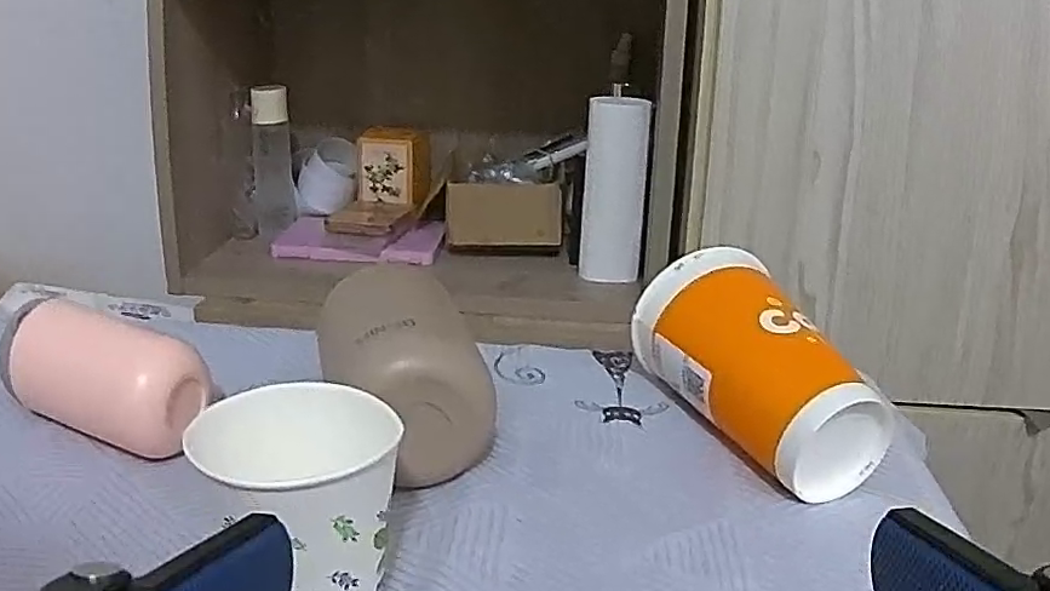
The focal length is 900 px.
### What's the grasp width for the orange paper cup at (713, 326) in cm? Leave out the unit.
6.8

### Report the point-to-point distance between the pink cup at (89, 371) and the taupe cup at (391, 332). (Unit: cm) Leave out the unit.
15.6

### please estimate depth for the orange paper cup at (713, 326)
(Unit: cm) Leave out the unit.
44.9

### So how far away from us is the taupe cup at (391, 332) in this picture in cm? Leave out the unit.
38.4

